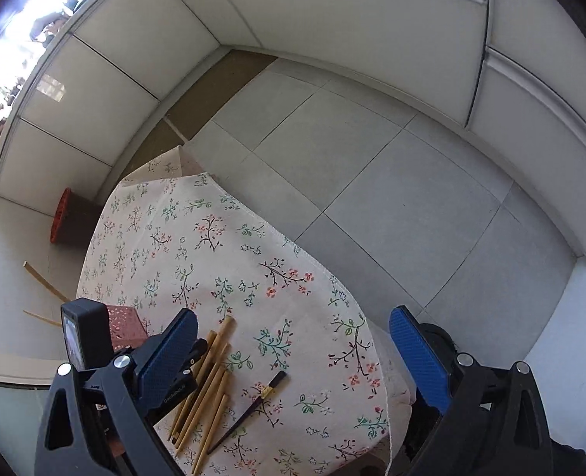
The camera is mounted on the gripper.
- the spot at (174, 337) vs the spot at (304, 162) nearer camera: The spot at (174, 337)
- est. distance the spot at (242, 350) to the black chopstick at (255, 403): 6.4 cm
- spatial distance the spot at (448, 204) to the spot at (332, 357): 41.3 cm
